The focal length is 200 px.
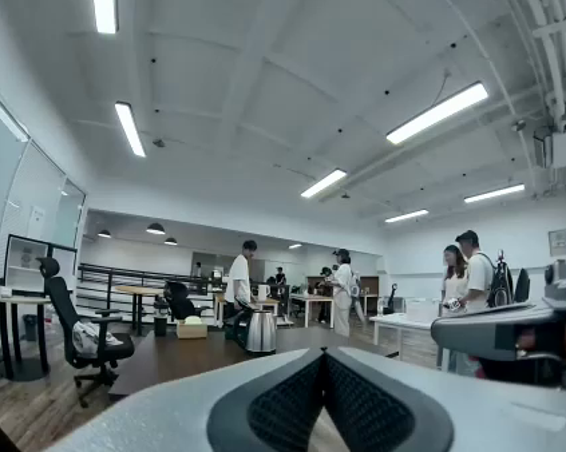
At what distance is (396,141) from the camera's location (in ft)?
7.143

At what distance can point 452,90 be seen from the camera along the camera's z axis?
1.920m

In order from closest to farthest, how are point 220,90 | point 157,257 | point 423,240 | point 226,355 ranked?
point 226,355 < point 220,90 < point 423,240 < point 157,257

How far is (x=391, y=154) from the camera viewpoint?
132.38 inches

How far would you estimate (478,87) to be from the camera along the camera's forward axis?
45.03 inches

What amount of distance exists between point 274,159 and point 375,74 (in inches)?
107.04

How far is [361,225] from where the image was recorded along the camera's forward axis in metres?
6.170

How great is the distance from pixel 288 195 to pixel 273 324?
4.630 m

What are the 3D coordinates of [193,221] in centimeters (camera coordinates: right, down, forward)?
(-193.0, -12.2, 433.5)

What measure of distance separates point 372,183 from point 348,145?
1.379m

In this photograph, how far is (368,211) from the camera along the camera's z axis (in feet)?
19.366

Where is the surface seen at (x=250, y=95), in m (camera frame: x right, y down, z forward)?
(-0.557, -2.032, 2.973)

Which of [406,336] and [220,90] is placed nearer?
[220,90]

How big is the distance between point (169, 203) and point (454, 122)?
544.6 centimetres

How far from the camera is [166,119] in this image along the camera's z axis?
11.193ft

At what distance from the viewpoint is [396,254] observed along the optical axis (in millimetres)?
5694

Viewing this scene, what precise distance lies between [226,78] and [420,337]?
5.872 m

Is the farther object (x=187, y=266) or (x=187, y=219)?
(x=187, y=266)

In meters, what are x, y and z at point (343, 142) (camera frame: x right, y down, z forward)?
(1.084, -1.610, 3.604)

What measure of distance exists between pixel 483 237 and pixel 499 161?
209.0 cm

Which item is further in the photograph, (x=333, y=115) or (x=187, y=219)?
(x=187, y=219)

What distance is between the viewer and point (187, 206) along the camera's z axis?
171.73 inches

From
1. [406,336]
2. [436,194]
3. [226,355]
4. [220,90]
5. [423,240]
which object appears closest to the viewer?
[226,355]
